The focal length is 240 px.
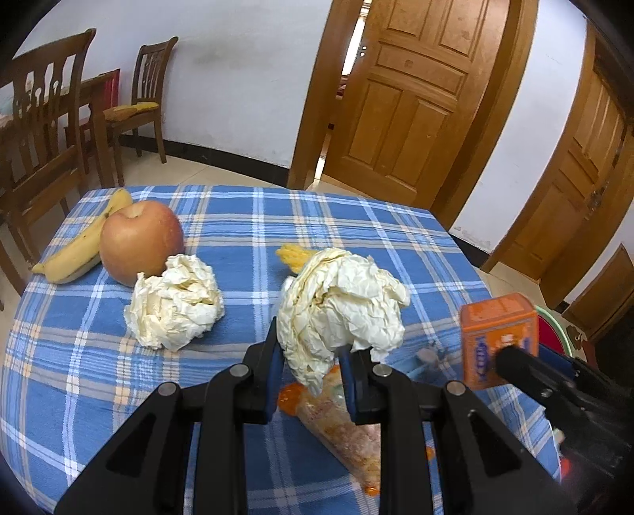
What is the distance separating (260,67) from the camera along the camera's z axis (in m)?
0.964

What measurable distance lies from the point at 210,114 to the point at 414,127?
1239 millimetres

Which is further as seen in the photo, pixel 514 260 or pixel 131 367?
pixel 514 260

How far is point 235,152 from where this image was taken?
135.8cm

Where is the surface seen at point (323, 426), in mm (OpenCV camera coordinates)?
(5, 93, 115)

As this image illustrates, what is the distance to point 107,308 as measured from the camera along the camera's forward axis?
0.466ft

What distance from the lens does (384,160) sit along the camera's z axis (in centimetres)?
140.9

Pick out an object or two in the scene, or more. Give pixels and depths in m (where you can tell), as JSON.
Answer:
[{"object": "banana", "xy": [83, 248]}, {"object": "blue checked tablecloth", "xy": [246, 222], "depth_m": 0.253}, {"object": "apple", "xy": [141, 246], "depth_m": 0.136}]

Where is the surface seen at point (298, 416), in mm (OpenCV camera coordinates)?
(-10, 92, 125)

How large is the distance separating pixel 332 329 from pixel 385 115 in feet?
5.020

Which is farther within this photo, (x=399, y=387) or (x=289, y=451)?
(x=289, y=451)

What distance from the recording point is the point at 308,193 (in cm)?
32.2

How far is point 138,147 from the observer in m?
1.396

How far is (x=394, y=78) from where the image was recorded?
3.502ft

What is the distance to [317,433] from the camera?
118 millimetres

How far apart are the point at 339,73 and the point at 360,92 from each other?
0.822ft

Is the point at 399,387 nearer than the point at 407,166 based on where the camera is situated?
Yes

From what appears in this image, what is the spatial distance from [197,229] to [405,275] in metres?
0.226
